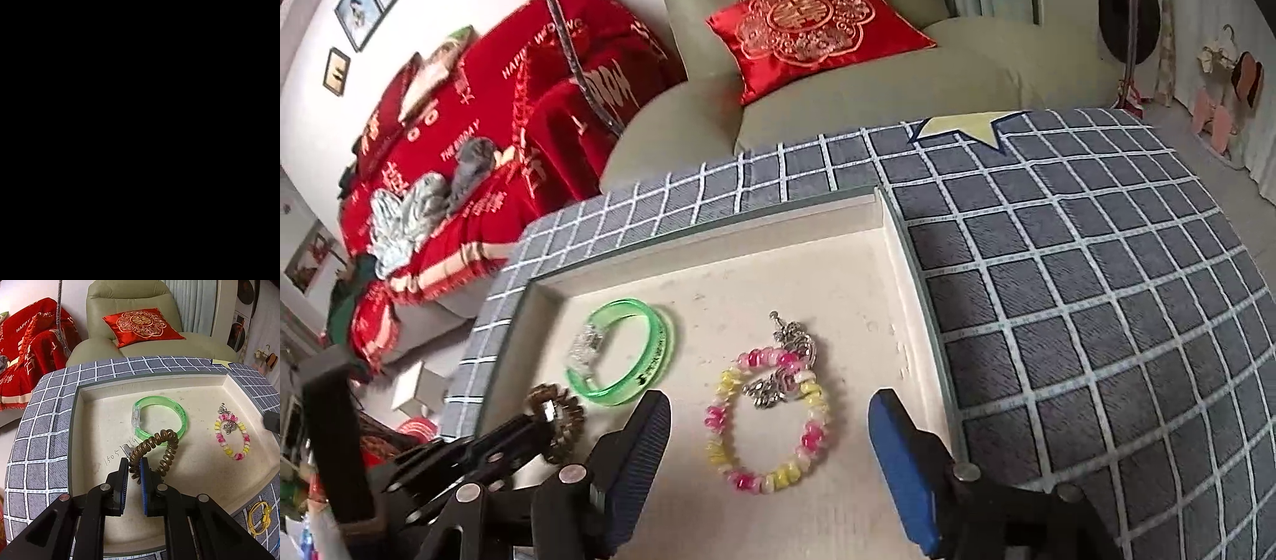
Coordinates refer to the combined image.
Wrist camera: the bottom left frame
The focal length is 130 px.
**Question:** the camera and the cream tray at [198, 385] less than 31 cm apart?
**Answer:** yes

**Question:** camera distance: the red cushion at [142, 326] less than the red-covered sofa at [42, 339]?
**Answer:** no

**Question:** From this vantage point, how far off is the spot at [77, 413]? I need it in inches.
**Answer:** about 6.5 in

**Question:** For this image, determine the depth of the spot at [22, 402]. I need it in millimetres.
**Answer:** about 593 mm

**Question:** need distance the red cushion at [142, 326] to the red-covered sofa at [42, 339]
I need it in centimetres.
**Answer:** about 56.2 cm

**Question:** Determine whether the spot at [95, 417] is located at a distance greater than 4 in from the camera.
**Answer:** yes

